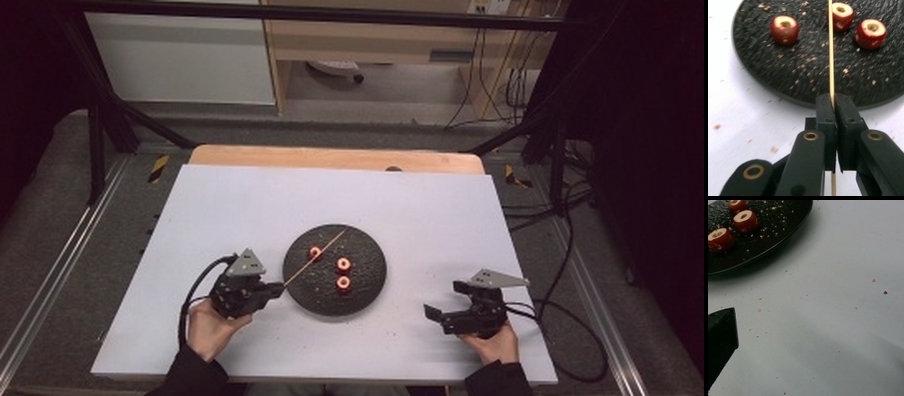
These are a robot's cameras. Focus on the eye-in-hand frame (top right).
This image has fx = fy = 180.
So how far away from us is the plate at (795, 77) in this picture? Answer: The plate at (795, 77) appears at a camera distance of 16.5 centimetres.
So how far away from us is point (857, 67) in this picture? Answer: Point (857, 67) appears at a camera distance of 17.8 centimetres.
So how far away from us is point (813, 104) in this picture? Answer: Point (813, 104) appears at a camera distance of 14.4 centimetres.
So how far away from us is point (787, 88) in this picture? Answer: Point (787, 88) appears at a camera distance of 15.3 centimetres.
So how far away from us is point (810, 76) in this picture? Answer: Point (810, 76) appears at a camera distance of 16.9 centimetres.
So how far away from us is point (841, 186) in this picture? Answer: Point (841, 186) appears at a camera distance of 13.7 centimetres.
